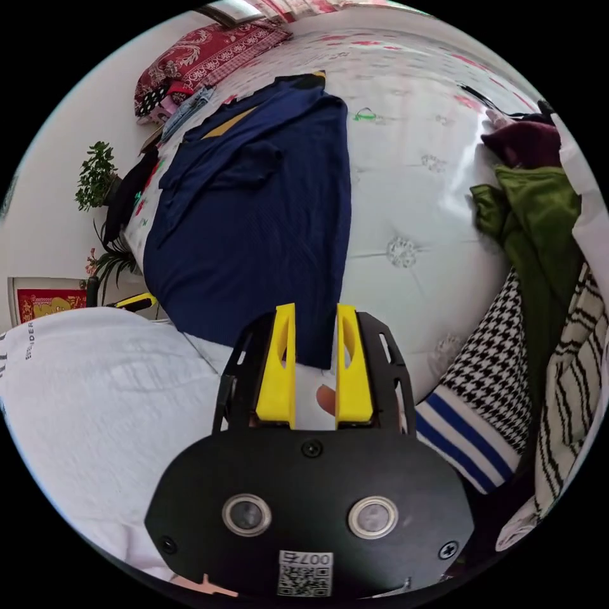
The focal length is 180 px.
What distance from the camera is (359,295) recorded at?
0.631 ft

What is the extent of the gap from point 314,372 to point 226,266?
20.3cm

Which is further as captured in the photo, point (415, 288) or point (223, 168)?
point (223, 168)

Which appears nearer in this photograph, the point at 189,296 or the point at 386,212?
the point at 386,212

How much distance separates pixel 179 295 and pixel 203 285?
81 millimetres

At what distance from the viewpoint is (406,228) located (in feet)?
0.567

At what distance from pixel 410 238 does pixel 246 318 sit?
0.767 ft

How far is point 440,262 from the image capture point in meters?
0.160

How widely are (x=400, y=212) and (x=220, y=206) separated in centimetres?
29.1

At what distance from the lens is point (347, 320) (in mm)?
101

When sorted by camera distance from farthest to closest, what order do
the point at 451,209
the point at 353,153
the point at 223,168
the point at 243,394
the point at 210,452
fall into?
the point at 223,168, the point at 353,153, the point at 451,209, the point at 243,394, the point at 210,452

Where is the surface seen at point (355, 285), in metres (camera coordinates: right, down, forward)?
(0.056, -0.028, 0.194)

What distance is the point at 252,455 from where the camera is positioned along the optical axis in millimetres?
42

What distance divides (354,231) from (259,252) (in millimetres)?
128

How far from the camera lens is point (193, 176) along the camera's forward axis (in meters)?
0.313

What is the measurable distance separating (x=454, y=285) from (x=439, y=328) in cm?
5.1

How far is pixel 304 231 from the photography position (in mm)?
210

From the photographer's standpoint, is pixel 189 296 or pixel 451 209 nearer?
pixel 451 209

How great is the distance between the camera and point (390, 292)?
0.594 feet

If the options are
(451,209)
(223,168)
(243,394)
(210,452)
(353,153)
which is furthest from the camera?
(223,168)

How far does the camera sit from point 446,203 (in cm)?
15.2

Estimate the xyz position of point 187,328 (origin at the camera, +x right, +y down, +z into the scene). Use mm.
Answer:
(-226, 35, 296)

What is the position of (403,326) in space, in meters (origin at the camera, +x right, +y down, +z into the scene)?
(0.106, 0.017, 0.177)
